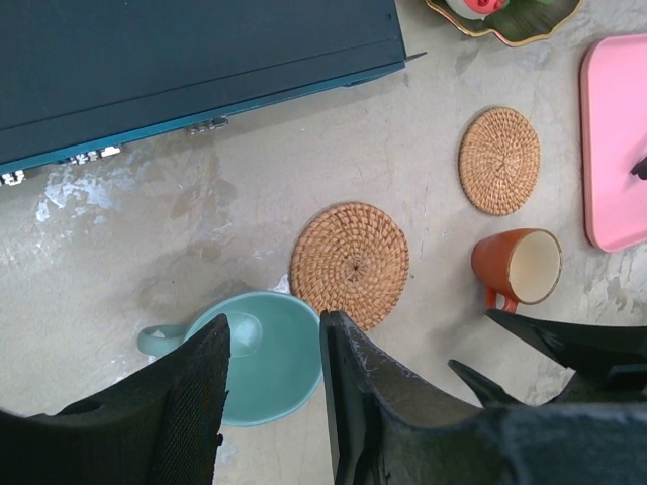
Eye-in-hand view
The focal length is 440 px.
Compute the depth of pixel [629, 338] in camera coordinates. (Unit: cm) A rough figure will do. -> ~27 centimetres
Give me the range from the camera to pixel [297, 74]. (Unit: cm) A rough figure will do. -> ~27 centimetres
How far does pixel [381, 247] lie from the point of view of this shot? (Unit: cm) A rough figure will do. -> ~36 centimetres
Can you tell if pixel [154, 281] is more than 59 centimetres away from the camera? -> Nope
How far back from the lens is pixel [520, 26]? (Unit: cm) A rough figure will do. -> ~37 centimetres
